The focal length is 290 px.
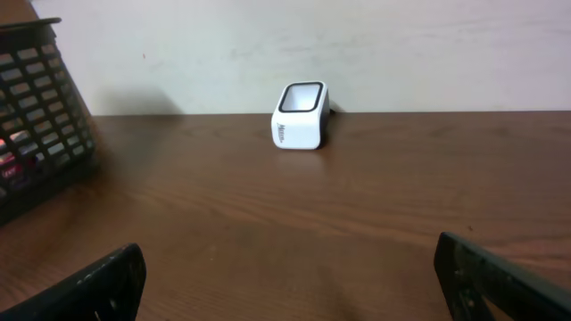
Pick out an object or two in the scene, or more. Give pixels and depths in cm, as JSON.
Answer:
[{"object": "scanner", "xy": [300, 116], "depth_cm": 48.2}, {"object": "pale wall", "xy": [358, 45], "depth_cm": 54.5}]

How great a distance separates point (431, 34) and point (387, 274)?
0.418 metres

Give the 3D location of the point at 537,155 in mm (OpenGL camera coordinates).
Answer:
(343, 5, -386)

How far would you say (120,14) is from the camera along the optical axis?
0.710 metres

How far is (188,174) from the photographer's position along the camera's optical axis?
20.00 inches

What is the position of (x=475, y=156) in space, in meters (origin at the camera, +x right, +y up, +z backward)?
(0.274, 0.004, -0.408)

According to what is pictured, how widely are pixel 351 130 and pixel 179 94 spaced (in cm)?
48.5

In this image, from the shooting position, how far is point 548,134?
1.388ft

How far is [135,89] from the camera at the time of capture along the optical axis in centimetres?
83.4

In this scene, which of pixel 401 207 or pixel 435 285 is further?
pixel 401 207

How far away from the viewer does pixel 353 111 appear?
0.617m

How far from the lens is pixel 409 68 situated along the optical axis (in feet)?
1.745

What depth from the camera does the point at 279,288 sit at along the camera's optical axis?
28.1 centimetres

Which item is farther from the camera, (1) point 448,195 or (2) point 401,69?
(2) point 401,69

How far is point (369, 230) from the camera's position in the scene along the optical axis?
0.326 metres

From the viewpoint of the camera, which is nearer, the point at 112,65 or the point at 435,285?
the point at 435,285

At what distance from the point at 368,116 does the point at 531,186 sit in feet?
0.978
